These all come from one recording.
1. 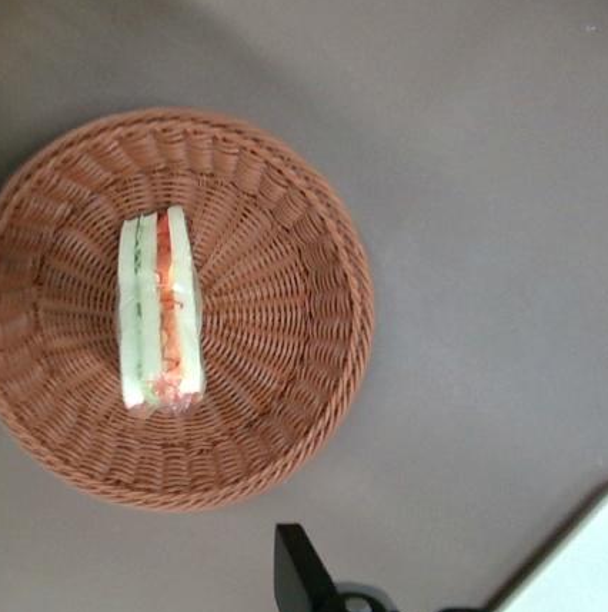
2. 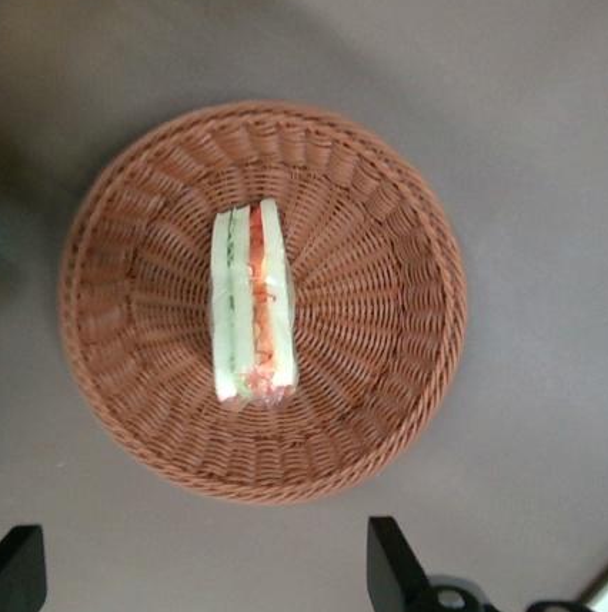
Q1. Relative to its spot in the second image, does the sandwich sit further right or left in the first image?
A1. left

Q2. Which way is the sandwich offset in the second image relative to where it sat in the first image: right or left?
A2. right

